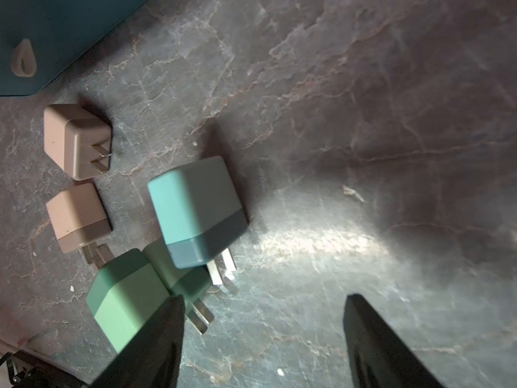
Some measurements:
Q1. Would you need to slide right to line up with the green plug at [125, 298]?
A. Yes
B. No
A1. B. No

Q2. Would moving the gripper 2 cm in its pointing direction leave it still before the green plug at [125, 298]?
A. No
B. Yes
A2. B. Yes

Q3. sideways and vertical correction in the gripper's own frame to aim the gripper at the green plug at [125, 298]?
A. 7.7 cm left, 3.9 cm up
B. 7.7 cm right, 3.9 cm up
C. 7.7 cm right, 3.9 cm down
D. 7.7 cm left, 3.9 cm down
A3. D. 7.7 cm left, 3.9 cm down

